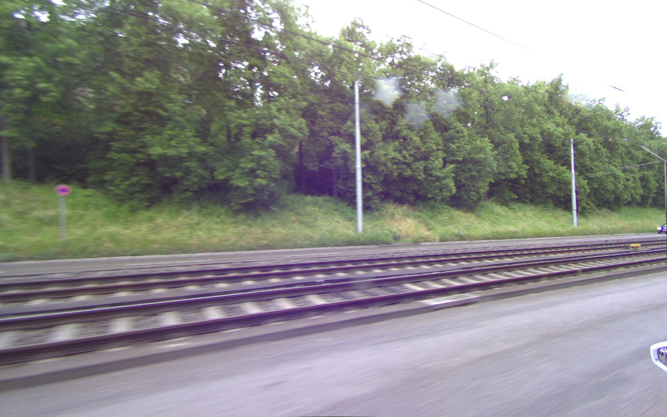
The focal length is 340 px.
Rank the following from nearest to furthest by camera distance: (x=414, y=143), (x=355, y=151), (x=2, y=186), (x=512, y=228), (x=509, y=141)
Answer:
(x=2, y=186) < (x=355, y=151) < (x=414, y=143) < (x=512, y=228) < (x=509, y=141)

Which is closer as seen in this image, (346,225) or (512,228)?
(346,225)

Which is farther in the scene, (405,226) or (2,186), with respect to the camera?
(405,226)

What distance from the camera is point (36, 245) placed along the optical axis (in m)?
14.0

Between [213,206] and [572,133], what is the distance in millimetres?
46771

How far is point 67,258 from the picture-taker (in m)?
14.1

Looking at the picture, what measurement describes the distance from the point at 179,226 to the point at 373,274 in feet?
42.6

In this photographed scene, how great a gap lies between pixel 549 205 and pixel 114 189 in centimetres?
4739

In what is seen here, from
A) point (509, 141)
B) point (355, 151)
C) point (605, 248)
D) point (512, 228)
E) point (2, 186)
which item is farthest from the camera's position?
point (509, 141)

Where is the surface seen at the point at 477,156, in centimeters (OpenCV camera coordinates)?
(1349, -495, 3250)

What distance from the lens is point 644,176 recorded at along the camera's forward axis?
58655mm

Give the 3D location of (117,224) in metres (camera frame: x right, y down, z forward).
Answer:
(-10.81, 0.65, 16.95)

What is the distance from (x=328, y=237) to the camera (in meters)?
21.2

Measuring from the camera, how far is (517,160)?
37.4 metres

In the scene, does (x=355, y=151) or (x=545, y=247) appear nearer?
(x=545, y=247)

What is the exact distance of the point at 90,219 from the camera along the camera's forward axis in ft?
54.1

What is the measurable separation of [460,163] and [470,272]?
26.1 meters

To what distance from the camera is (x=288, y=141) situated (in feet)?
71.9

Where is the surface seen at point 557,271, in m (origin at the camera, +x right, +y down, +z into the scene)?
(6.05, 1.58, 9.35)

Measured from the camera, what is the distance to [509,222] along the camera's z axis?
33422mm

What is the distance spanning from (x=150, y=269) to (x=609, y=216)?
2250 inches

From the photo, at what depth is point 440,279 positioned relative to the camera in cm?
866

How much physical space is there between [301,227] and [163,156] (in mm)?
8995
